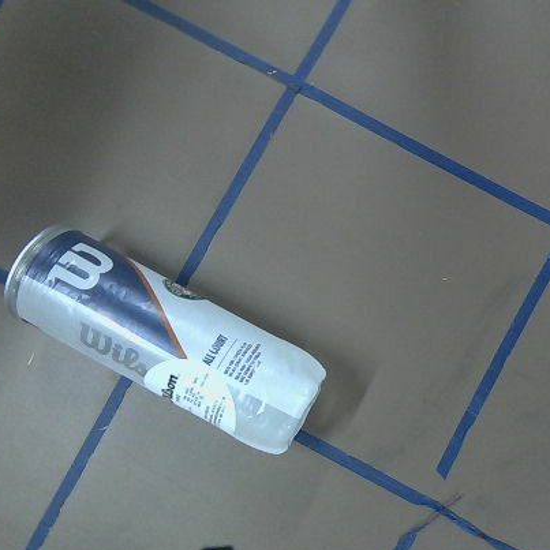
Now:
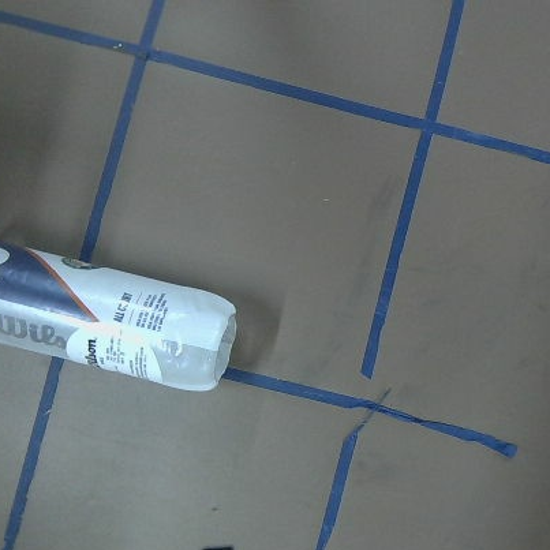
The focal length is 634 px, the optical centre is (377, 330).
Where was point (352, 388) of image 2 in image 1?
[423, 484]
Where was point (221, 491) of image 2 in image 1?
out of view
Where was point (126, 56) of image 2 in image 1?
[277, 84]
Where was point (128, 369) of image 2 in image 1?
[202, 413]
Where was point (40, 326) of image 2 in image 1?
[125, 348]
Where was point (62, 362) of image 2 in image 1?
[132, 383]
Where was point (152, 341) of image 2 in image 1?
[236, 394]
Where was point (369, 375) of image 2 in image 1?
[444, 475]
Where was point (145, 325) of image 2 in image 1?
[233, 375]
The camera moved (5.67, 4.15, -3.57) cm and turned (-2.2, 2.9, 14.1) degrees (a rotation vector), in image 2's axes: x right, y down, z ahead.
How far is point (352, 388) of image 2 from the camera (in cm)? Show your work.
In image 1: (423, 484)
Lens distortion: small
With the camera's turn undone = (423, 484) rotated by (2.2, -2.9, -14.1) degrees = (424, 446)
Shift in x = 424 - 352 = 72 px
Pixels from centre = 424 - 377 = 47 px
Depth = (focal length * move right - pixels from centre * move ahead) / shift = (634 * 5.67 - 47 * (-3.57)) / 72 = (3594.78 - (-167.79)) / 72 = 3762.57 / 72 = 52.3 cm
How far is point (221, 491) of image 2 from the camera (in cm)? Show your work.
In image 1: out of view, so can't triangulate
Depth by eye: about 51.5 cm
